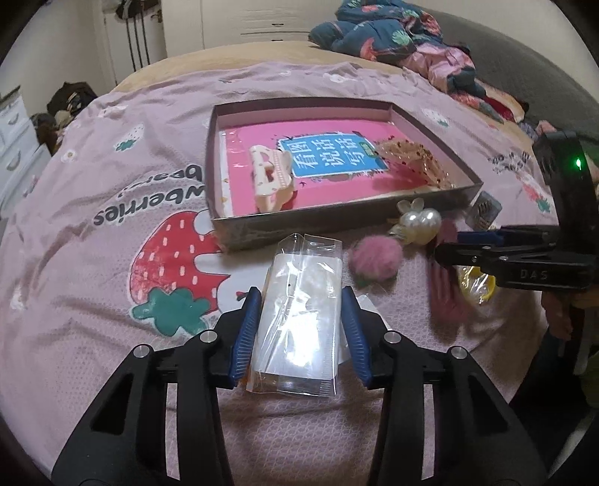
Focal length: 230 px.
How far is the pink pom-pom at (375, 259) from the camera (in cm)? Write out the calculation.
Physical size ≈ 3.2 cm
Edge pixels: (375, 235), (375, 281)
Size in the image = 281 - 235 = 46 px
Distance = focal length * physical size / size in the image = 230 * 3.2 / 46 = 16.0 cm
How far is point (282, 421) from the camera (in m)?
0.104
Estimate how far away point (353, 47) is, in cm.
86.7
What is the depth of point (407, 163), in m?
0.213
